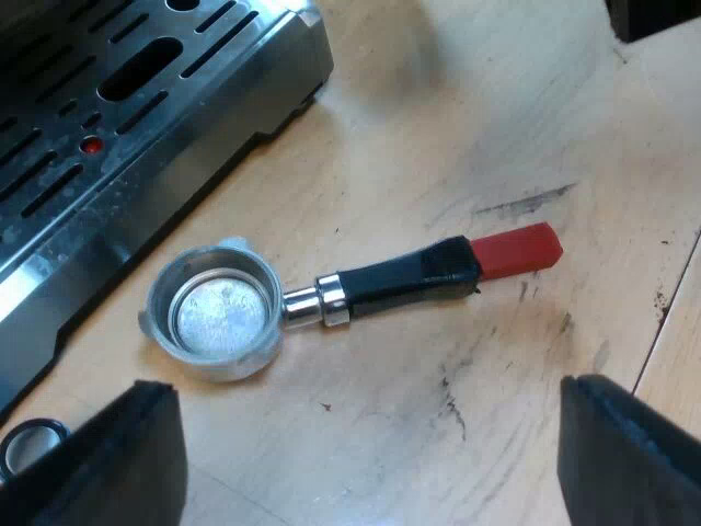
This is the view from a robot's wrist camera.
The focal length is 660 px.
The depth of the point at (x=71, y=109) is 0.331 m.
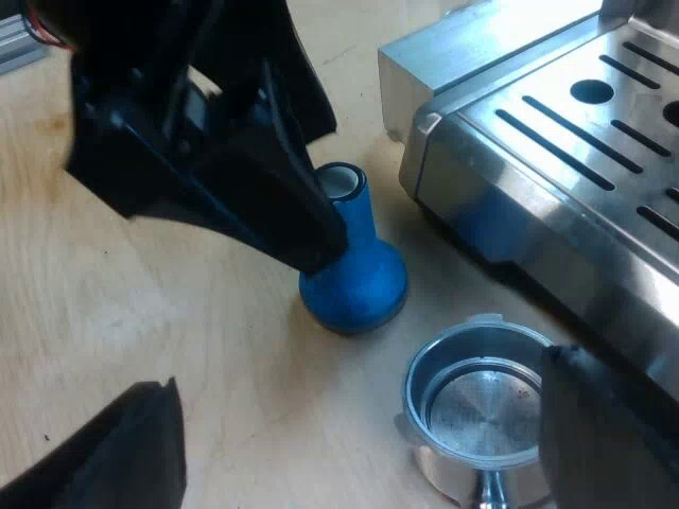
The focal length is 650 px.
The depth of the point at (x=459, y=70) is 0.326 m.
